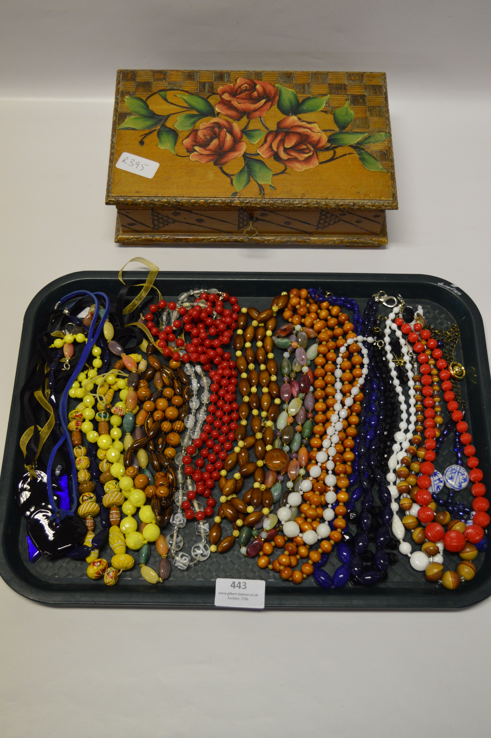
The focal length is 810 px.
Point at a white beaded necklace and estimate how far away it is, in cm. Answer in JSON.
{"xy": [404, 445], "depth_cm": 75.9}
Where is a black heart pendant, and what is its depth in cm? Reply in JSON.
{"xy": [55, 533], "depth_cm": 71.5}
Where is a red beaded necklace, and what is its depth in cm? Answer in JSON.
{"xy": [462, 429], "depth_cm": 76.4}
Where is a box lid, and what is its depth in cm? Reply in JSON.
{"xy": [252, 140], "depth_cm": 79.9}
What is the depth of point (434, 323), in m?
0.82
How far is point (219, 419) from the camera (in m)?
0.77
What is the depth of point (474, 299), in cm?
83.3
